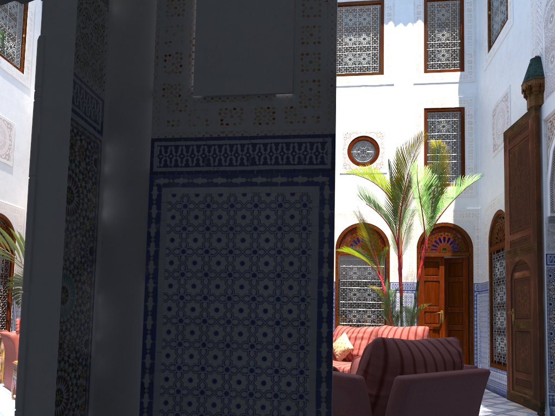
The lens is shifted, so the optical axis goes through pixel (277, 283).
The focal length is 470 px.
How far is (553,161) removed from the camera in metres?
3.76

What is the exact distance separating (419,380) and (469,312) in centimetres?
426

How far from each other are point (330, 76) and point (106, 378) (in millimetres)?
945

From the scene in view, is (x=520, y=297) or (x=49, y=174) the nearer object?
(x=49, y=174)

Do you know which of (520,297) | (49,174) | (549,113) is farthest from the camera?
(520,297)

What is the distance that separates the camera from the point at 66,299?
42.7 inches

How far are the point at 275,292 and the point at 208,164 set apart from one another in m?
0.37

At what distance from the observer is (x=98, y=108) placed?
1.22 meters

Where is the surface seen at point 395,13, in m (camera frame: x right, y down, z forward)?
(1.47, -3.36, 5.91)

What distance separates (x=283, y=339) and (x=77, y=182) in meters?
0.62

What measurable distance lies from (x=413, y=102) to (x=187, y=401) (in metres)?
5.58

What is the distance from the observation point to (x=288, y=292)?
3.78 ft

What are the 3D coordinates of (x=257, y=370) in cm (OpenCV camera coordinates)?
(-5, 21, 115)

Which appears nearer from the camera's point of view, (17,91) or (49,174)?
(49,174)

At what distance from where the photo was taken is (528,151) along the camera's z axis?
400cm

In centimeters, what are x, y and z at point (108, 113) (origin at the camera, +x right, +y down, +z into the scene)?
(-45, -45, 126)

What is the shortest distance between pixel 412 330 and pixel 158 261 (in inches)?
134

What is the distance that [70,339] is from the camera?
1106 millimetres

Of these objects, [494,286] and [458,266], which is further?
[458,266]

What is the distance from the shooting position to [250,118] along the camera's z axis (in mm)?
1198

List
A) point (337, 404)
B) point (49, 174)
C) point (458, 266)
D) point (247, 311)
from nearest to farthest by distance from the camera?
point (49, 174), point (247, 311), point (337, 404), point (458, 266)

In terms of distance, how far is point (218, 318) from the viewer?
1.17 metres

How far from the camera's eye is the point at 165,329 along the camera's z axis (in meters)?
1.18
